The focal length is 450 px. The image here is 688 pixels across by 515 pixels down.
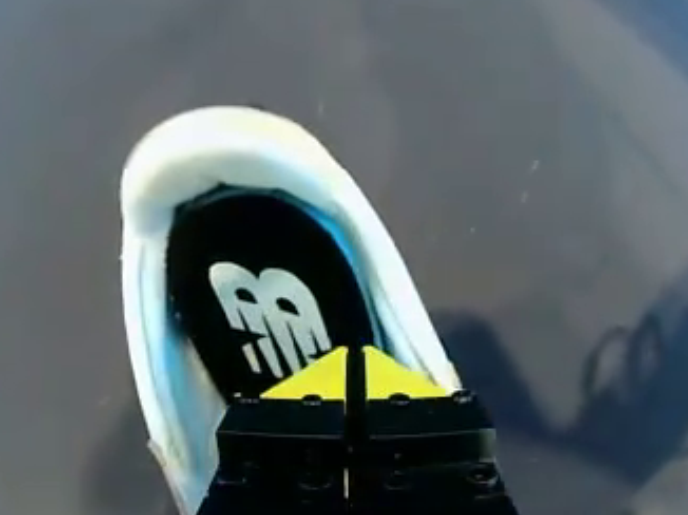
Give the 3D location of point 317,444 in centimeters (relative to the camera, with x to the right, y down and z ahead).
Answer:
(-0.5, 3.5, 7.8)

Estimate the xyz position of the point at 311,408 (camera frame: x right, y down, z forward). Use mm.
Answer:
(-7, 31, 88)

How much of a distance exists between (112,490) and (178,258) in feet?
0.54

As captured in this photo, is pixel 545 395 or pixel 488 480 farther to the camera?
pixel 545 395

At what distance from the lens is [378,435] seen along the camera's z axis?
79 mm

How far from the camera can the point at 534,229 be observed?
0.22 m

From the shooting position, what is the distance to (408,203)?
0.21 m

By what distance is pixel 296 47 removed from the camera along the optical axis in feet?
0.72

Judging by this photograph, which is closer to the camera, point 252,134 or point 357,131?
point 252,134

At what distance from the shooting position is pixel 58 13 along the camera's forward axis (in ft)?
0.69

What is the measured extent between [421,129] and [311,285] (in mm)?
130

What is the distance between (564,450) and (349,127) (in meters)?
0.21

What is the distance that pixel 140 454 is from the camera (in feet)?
0.63

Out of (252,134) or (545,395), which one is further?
(545,395)

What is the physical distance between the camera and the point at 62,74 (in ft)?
0.68

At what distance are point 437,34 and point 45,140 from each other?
0.23 meters

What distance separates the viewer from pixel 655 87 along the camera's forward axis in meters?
0.23
